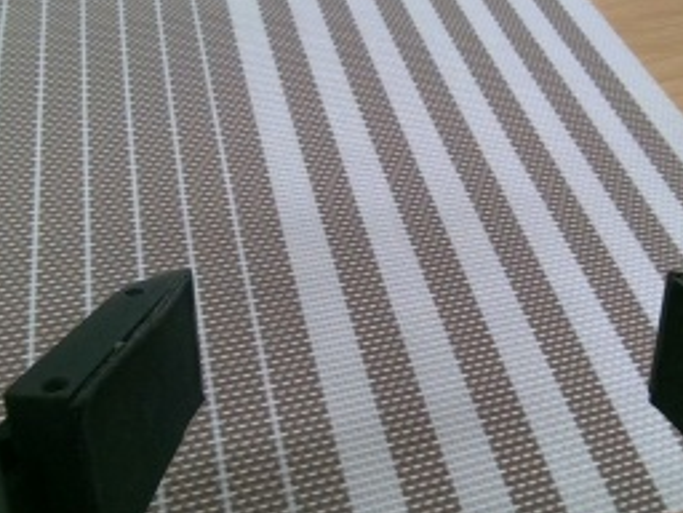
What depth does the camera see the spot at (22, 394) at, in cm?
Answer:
6.3cm
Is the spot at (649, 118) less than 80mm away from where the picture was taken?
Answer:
no
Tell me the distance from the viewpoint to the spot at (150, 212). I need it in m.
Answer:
0.161m
